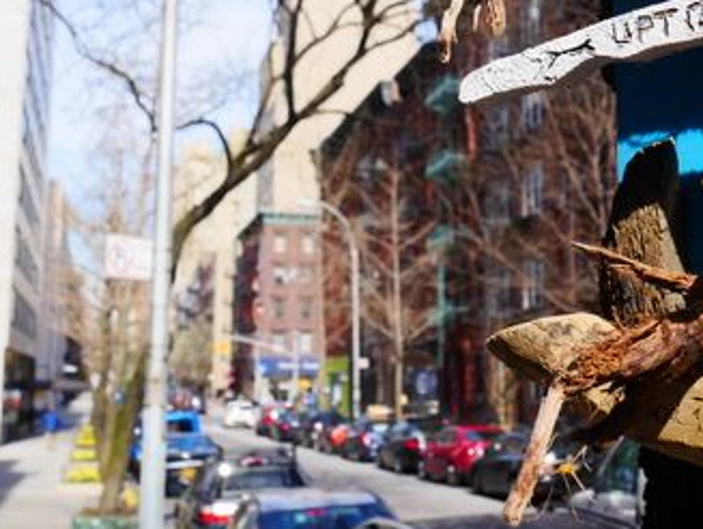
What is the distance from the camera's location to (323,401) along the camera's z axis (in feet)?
197

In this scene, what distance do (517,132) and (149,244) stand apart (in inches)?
746

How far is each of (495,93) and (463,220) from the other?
131 ft

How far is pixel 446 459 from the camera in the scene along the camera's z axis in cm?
3026

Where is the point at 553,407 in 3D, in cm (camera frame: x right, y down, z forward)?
(23, 16, 151)

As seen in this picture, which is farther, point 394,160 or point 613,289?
point 394,160

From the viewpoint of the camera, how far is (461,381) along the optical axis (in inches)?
1946

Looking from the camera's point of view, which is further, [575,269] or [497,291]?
[497,291]

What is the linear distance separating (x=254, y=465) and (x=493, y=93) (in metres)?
16.9

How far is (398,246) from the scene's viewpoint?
147ft

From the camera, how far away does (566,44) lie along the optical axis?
6.07ft

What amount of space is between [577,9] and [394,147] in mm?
27559

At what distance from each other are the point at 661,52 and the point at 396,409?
44.5 meters

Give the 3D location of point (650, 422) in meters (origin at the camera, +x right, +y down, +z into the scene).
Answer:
(0.37, 0.19, 1.61)

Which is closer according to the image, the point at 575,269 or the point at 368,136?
the point at 575,269

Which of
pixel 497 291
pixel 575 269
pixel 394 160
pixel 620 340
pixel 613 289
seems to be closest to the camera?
pixel 620 340

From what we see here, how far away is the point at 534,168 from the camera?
2820 centimetres

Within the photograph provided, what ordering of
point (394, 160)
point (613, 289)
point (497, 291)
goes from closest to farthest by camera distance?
point (613, 289), point (497, 291), point (394, 160)

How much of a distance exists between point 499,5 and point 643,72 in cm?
30

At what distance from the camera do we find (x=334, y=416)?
49.4 m

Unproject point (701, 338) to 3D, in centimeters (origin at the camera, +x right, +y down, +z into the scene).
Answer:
(42, 9, 155)

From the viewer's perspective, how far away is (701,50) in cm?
206

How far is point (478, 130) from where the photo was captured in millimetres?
37043
